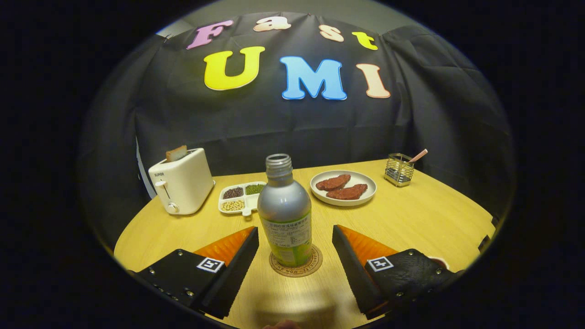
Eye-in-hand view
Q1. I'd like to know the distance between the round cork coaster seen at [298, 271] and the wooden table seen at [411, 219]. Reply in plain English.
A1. Around 288 millimeters.

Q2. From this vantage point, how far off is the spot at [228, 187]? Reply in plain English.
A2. 466 millimeters.

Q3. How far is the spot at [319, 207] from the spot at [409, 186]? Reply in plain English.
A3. About 334 millimeters.

